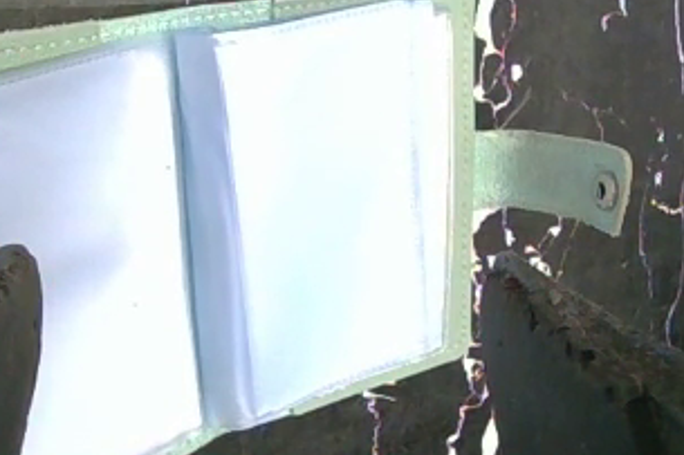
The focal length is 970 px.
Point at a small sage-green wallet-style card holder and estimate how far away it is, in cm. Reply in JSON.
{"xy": [232, 164], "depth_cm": 21.1}
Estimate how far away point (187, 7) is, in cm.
21.0
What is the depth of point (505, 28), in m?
0.26
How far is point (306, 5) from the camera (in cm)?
22.3
